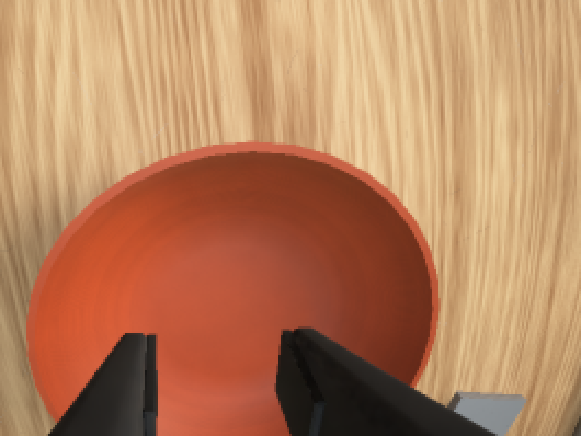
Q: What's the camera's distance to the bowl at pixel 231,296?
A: roughly 189 millimetres
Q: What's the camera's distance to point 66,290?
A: roughly 153 millimetres
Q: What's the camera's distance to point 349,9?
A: roughly 172 millimetres
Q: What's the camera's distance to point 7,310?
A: roughly 173 millimetres
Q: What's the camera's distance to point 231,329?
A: roughly 194 millimetres
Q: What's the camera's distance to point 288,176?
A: roughly 163 millimetres
